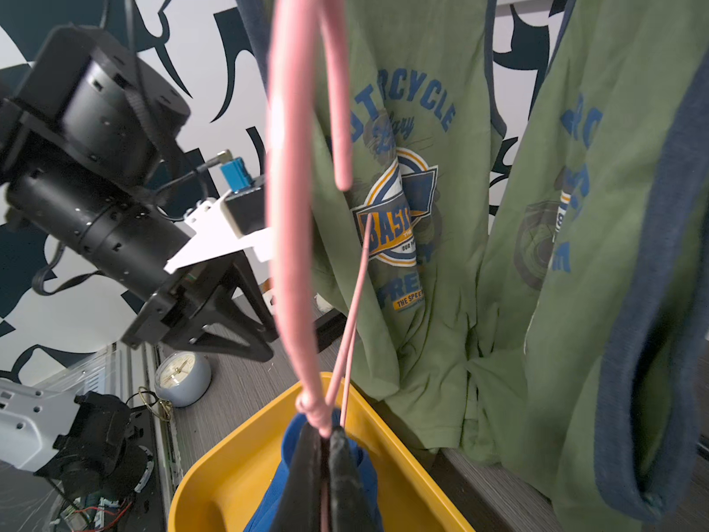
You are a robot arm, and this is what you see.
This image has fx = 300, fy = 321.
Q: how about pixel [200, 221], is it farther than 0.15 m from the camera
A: Yep.
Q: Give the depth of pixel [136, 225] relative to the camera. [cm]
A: About 20.1 cm from the camera.
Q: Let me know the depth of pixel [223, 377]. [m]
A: I'd say 0.520 m.
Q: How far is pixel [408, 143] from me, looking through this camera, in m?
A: Around 0.353 m.
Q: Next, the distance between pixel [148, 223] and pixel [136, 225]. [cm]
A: approx 0.8 cm
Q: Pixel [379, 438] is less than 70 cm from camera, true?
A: Yep.
